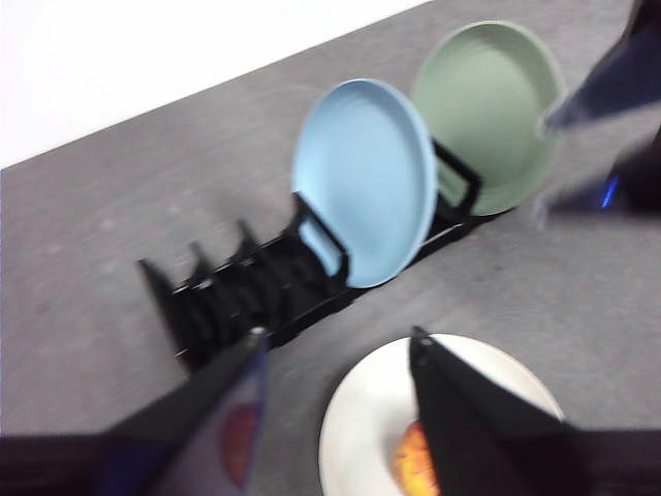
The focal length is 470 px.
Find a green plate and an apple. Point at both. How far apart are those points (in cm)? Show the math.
Green plate: at (485, 103), depth: about 52.1 cm
Apple: at (412, 459), depth: about 34.1 cm
Offset across the image: about 33.2 cm
Depth offset = 52.1 - 34.1 = 18.0 cm
Straight-line distance = sqrt(offset across the image^2 + depth offset^2) = sqrt(33.2^2 + 18.0^2) = 37.8 cm
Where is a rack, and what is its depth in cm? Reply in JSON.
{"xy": [228, 300], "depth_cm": 48.7}
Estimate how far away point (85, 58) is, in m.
0.654
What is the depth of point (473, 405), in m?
0.087
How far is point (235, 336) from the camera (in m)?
0.463
